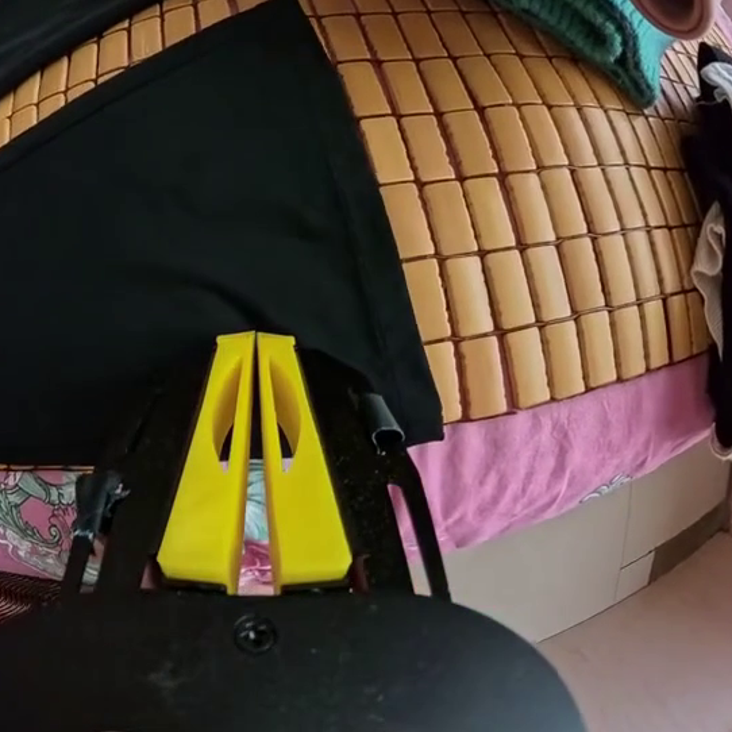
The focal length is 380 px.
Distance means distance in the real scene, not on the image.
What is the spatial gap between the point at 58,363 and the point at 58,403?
2.0cm

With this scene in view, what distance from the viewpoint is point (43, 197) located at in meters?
0.133

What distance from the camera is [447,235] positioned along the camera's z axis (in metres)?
0.170

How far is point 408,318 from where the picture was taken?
16.6cm

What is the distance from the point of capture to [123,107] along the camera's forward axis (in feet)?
0.452

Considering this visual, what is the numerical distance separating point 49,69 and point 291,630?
0.302 meters

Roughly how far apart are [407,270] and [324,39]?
13.5 centimetres

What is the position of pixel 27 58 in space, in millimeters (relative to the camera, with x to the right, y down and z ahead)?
(-202, -202, 120)

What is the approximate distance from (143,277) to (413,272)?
0.123 meters

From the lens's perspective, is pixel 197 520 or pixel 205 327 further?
pixel 205 327

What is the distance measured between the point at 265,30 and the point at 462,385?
21.0 cm

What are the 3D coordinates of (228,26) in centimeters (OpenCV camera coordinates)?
(-6.2, -18.7, 14.5)

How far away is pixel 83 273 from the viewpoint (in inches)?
5.49

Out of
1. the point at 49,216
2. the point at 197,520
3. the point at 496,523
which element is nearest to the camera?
the point at 197,520

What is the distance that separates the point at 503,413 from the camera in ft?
0.587

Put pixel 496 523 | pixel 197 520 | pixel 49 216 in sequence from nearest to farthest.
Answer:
pixel 197 520 → pixel 49 216 → pixel 496 523

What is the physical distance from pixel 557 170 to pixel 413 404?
0.143m

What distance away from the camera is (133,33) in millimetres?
139

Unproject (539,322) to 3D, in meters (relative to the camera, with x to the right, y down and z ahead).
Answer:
(0.086, -0.020, 0.179)

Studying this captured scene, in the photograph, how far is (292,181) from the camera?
0.504 feet

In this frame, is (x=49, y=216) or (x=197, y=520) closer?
(x=197, y=520)

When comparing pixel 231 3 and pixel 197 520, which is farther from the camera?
pixel 231 3

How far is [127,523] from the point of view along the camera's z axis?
0.185 feet
